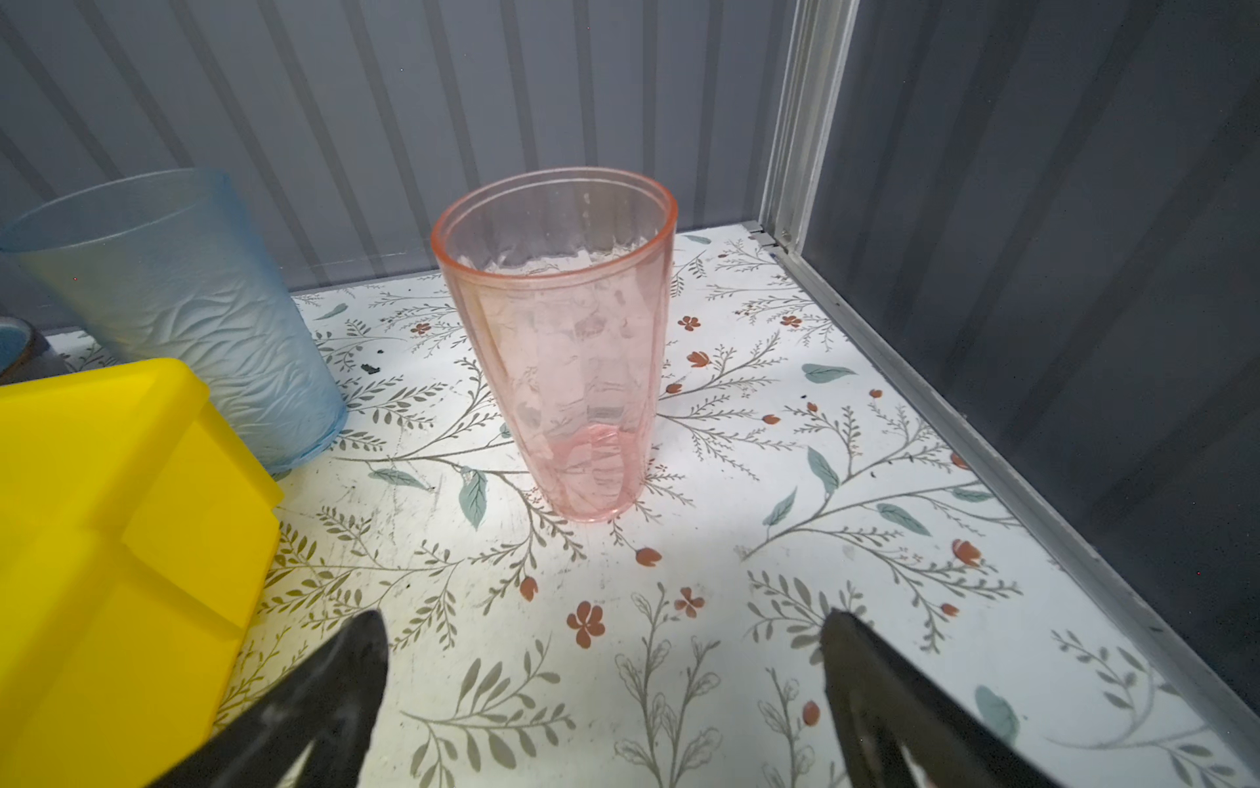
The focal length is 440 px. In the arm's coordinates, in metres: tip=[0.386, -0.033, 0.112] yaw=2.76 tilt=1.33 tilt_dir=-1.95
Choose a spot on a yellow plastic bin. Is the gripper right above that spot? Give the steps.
Yellow plastic bin: pixel (138, 494)
Where the gripper would land: (617, 758)
Error right in the picture ≈ -0.155 m
Error up in the picture ≈ 0.053 m
Picture right, in the arm's axes = (cos(yaw), sin(yaw)) = (cos(2.76), sin(2.76)) = (-0.928, 0.372)
Picture up, in the arm's axes = (-sin(yaw), cos(yaw)) = (-0.372, -0.928)
Move = error right × picture right + error up × picture up = -0.155 × (-0.928, 0.372) + 0.053 × (-0.372, -0.928) = (0.124, -0.107) m
Goal = tip + move = (0.386, -0.033) + (0.124, -0.107) = (0.510, -0.140) m
Distance to move = √(0.124² + (-0.107)²) = 0.164 m
Lined up (within 0.02 m)? 0.164 ≥ 0.02, so no
